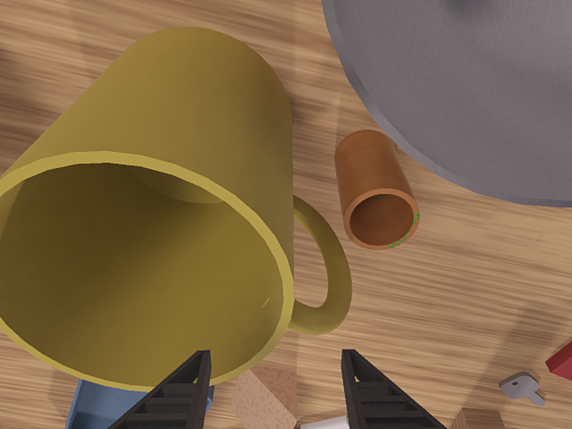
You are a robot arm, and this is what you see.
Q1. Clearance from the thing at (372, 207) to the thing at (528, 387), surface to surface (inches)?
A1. 7.6 in

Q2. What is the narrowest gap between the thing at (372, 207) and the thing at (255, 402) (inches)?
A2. 6.2 in

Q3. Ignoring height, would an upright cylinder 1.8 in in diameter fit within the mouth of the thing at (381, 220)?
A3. no

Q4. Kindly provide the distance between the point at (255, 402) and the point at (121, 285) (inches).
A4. 7.2 in

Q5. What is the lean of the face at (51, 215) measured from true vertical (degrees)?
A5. 0°

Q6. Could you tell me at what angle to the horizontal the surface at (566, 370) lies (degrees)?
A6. 0°

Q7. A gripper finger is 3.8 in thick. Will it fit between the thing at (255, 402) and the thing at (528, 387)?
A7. yes

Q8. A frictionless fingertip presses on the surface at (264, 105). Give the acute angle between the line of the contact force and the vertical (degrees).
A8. 90°

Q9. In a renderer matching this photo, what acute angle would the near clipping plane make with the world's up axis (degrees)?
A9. 55°

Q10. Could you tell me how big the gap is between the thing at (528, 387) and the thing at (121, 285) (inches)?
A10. 7.9 in

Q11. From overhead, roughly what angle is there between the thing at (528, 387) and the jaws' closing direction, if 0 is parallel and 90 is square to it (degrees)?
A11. 43°

